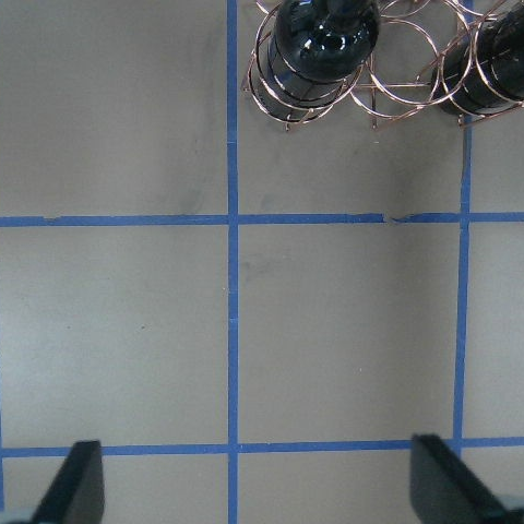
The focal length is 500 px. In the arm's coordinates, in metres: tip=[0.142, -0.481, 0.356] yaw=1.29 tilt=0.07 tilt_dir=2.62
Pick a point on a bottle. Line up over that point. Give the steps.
Bottle: at (520, 46)
Where the gripper would land: (222, 310)
Gap right in the picture ≈ 0.208 m
Gap up in the picture ≈ 0.204 m
Picture right, in the arm's axes = (cos(yaw), sin(yaw)) = (cos(1.29), sin(1.29)) = (0.277, 0.961)
Picture up, in the arm's axes = (-sin(yaw), cos(yaw)) = (-0.961, 0.277)
Move = gap right × picture right + gap up × picture up = 0.208 × (0.277, 0.961) + 0.204 × (-0.961, 0.277) = (-0.138, 0.256) m
Target = tip + move = (0.142, -0.481) + (-0.138, 0.256) = (0.004, -0.225) m
Distance to move = √((-0.138)² + 0.256²) = 0.291 m
Lined up to begin with (within 0.02 m)? 0.291 ≥ 0.02, so no
